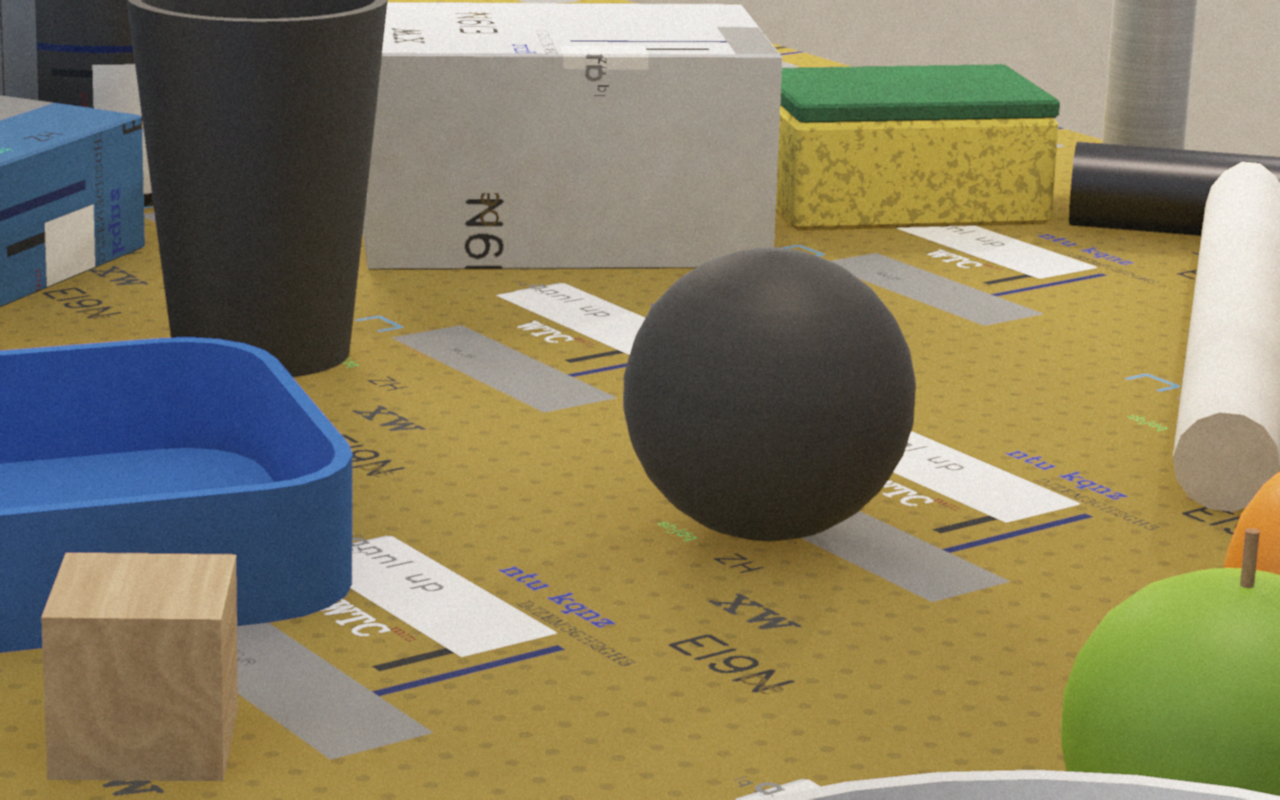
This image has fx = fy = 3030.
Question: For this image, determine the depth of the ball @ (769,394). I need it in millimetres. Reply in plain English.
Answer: That's 658 mm.

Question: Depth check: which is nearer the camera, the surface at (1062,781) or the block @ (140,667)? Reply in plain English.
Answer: The surface at (1062,781), it seems.

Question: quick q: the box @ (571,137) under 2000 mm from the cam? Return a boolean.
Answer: True

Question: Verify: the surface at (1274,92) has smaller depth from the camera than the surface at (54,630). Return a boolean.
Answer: False

